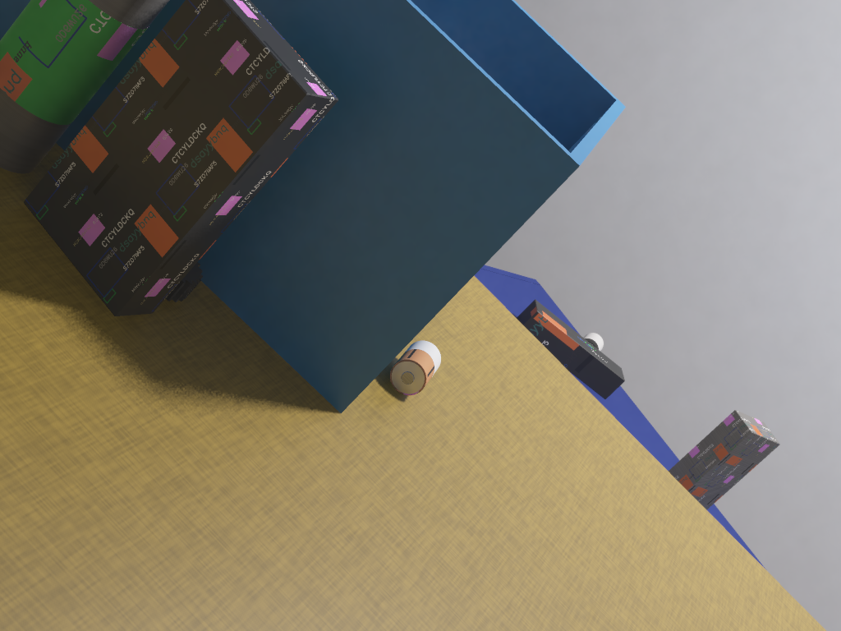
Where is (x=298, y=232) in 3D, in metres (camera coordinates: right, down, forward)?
(-0.075, -0.052, 0.934)

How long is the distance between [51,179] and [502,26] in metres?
0.436

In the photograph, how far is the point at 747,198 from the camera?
3703 mm

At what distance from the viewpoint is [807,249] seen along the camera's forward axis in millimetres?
3606

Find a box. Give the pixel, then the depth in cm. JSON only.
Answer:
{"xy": [178, 151], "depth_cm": 82.2}

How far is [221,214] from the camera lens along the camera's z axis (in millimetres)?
834

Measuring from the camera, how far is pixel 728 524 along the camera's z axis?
7.184 feet

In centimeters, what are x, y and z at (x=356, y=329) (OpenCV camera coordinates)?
(-4.0, 0.8, 94.1)

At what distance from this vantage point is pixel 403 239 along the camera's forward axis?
920 millimetres

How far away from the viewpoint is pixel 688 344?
12.277 ft

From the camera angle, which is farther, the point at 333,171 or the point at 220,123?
the point at 333,171

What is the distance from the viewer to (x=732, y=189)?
12.229 feet

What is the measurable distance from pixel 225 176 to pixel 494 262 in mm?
3277

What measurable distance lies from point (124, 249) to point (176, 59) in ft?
0.357

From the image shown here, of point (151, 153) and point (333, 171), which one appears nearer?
point (151, 153)

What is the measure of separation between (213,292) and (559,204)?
308.3cm

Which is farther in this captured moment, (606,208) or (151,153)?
(606,208)

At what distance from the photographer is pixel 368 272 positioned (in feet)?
3.051
